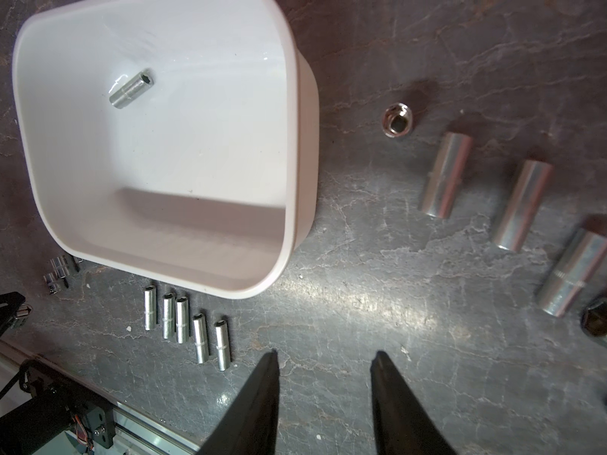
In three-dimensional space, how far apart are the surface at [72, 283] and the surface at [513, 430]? about 50.1cm
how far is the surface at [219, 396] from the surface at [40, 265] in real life about 32.3cm
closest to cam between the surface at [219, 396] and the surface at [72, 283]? the surface at [219, 396]
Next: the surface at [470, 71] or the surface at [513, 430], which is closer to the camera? the surface at [470, 71]
